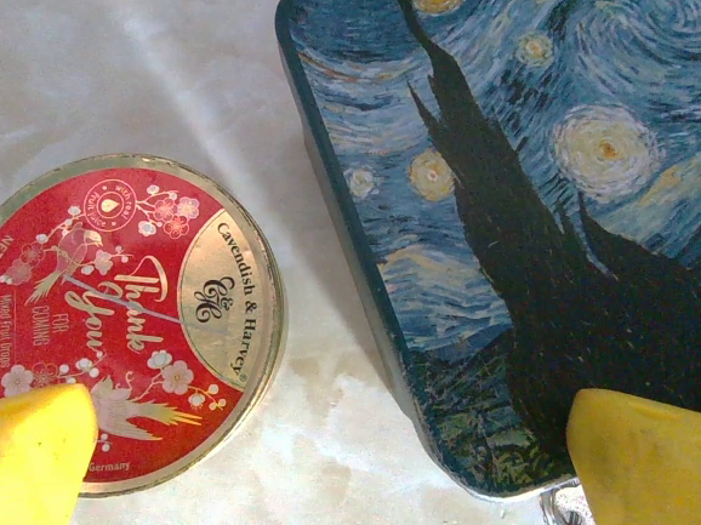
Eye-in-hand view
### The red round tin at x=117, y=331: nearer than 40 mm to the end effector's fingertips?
nope

